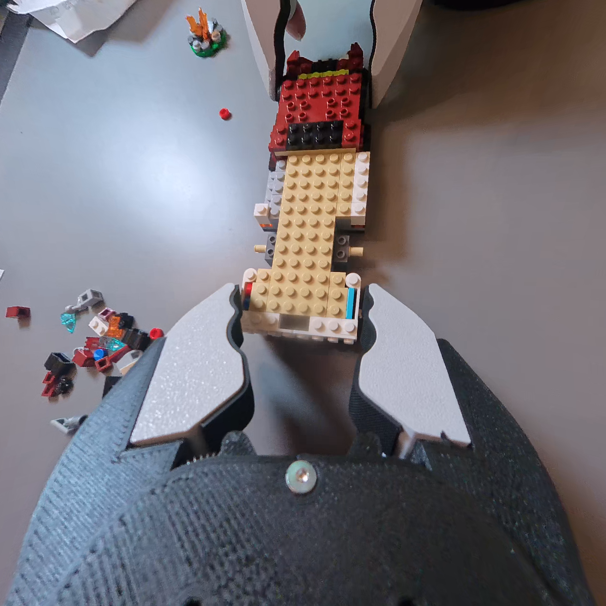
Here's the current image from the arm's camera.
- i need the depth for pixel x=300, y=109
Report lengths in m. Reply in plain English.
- The depth of pixel x=300, y=109 is 0.153 m.
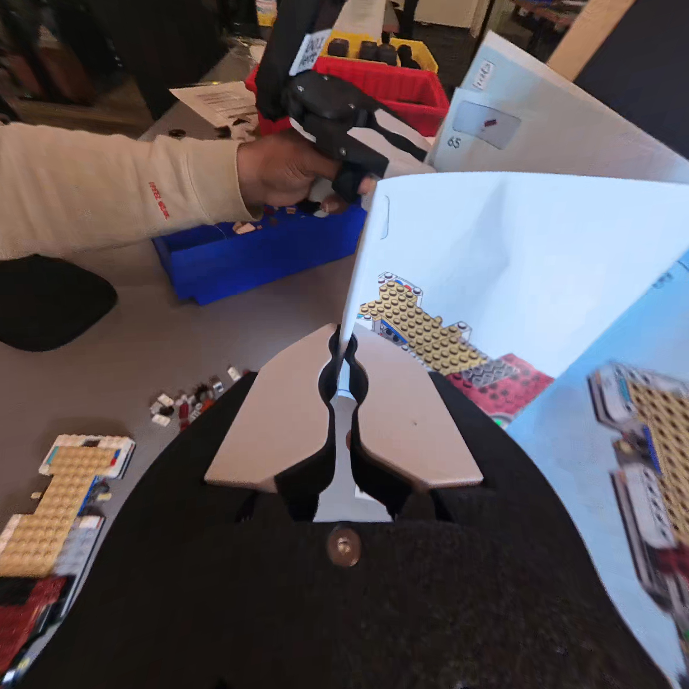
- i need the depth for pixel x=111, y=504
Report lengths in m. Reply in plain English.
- The depth of pixel x=111, y=504 is 0.269 m.
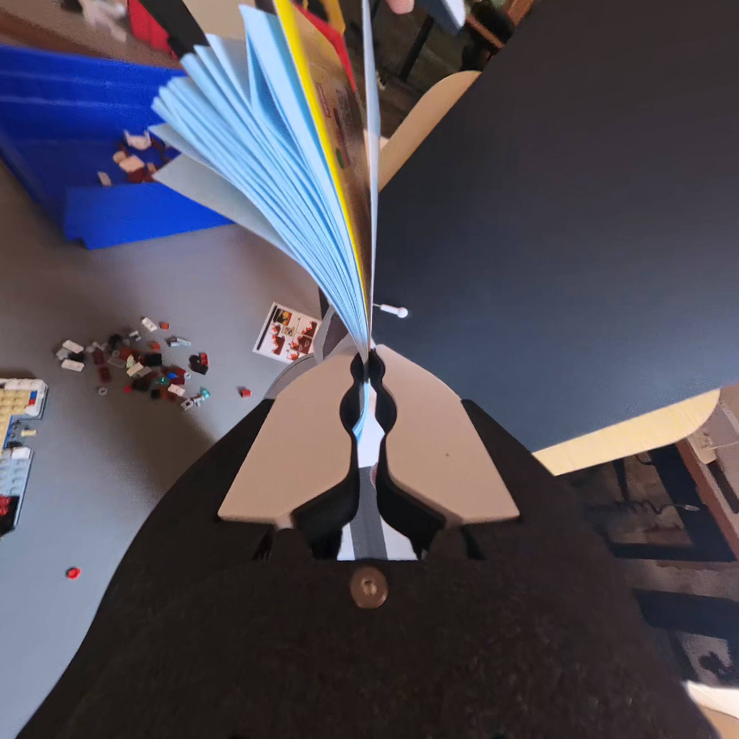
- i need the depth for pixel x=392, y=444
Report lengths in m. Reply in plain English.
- The depth of pixel x=392, y=444 is 0.080 m.
